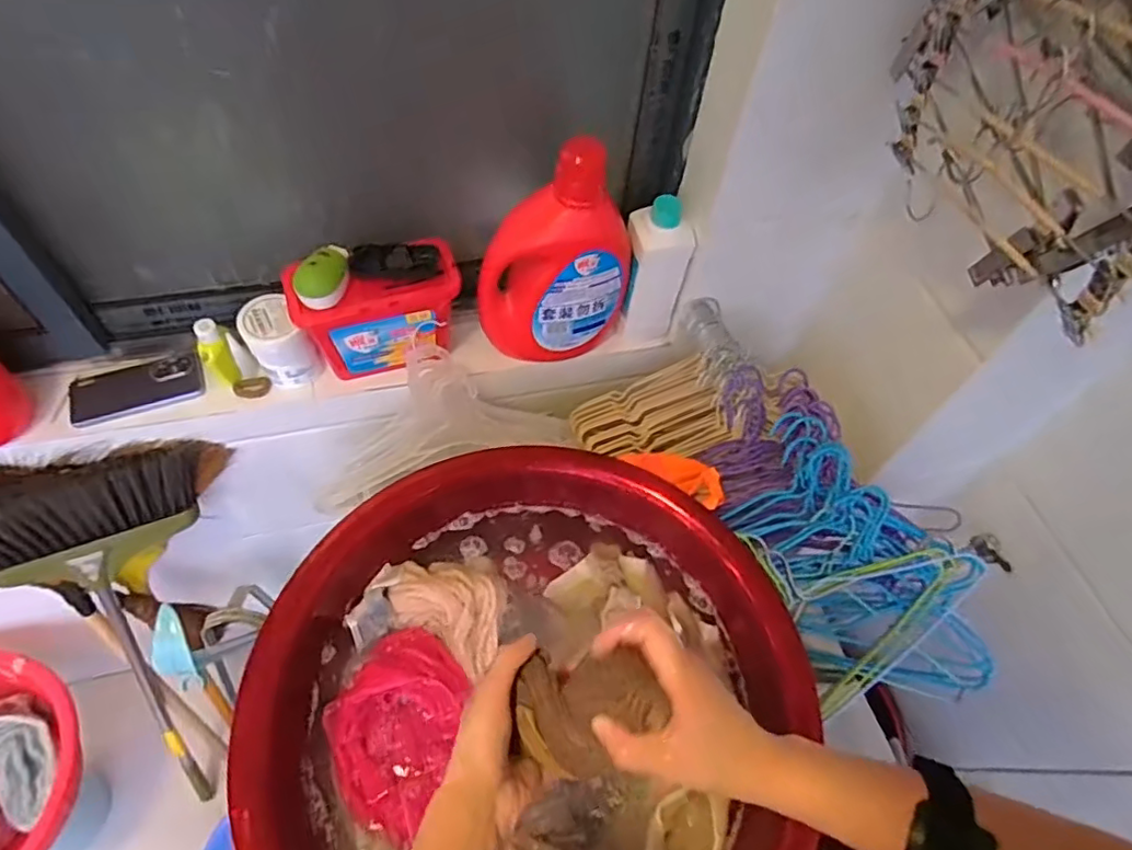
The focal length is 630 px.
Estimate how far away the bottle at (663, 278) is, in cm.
91.6
